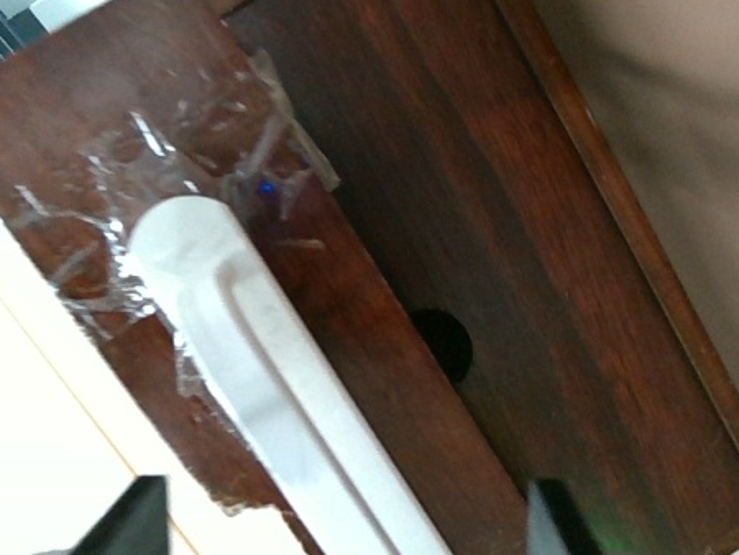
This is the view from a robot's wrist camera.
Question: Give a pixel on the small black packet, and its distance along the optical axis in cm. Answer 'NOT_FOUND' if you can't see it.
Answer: NOT_FOUND

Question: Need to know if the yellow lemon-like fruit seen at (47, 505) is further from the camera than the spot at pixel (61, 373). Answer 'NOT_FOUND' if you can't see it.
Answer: NOT_FOUND

